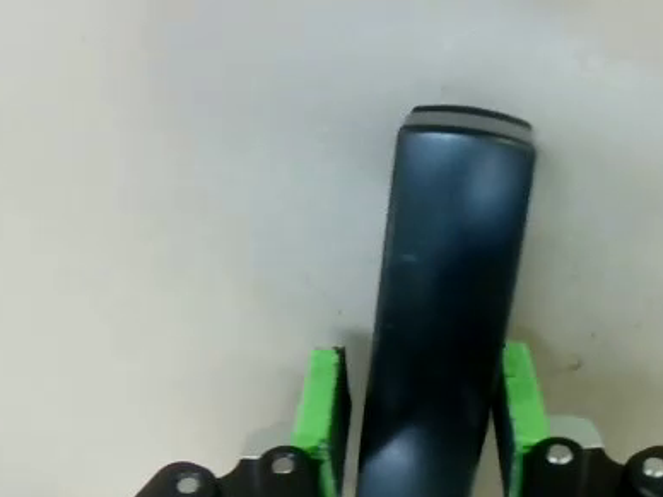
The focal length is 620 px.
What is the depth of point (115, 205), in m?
0.182
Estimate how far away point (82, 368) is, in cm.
18.9
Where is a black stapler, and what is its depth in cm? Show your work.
Position in the image: (446, 248)
Edge pixels: (375, 325), (503, 343)
Size in pixels = √((503 - 375)² + (343 - 325)²) = 129 px
Real size ≈ 2.6 cm
Depth = focal length · real size / size in pixels = 620 · 2.6 / 129 = 12.5 cm
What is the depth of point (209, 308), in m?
0.181
